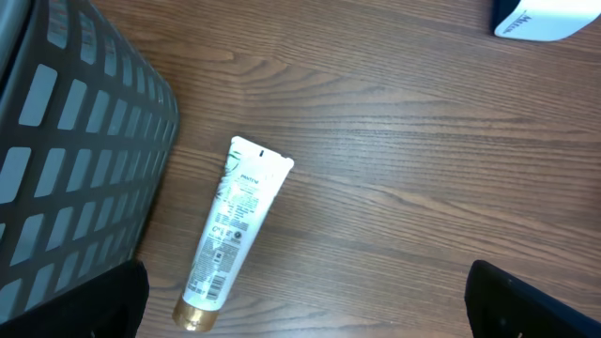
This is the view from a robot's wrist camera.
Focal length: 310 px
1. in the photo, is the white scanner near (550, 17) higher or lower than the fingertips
The white scanner near (550, 17) is higher in the photo.
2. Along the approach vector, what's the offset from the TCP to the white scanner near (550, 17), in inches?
11.5 in forward.
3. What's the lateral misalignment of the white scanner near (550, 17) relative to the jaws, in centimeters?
Close to 26.7 cm to the right.
